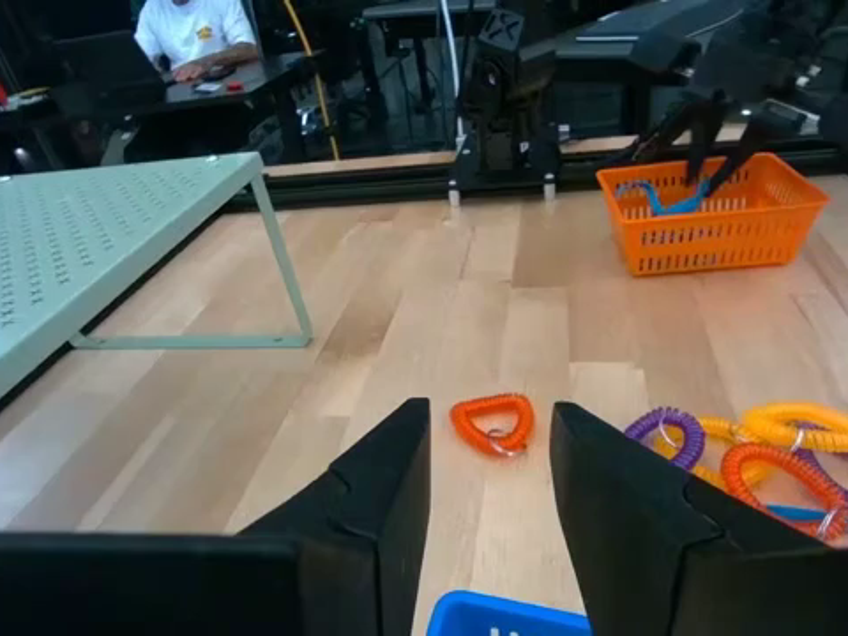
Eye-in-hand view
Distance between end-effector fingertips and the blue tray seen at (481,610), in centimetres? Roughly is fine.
Looks like 13 centimetres.
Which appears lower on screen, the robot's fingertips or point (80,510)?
Point (80,510) is lower in the photo.
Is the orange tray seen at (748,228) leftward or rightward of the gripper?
Right for the orange tray seen at (748,228).
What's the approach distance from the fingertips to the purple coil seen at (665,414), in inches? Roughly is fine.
8 inches from the fingertips.
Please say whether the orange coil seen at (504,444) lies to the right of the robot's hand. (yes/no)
yes
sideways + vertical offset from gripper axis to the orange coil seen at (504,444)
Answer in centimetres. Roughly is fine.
Move the gripper 3 centimetres right and 13 centimetres down.
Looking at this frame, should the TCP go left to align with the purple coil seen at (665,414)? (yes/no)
no
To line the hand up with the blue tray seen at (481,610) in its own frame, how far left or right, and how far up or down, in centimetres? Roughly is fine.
To center the blue tray seen at (481,610) on the tool axis, the gripper moves 1 centimetre right and 11 centimetres down.
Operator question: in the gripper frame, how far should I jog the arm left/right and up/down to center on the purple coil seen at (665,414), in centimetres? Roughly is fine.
You'd move 12 centimetres right and 10 centimetres down.
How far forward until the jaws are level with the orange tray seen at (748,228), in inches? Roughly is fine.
Estimated 13 inches.
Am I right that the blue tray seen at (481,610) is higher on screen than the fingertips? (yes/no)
No.
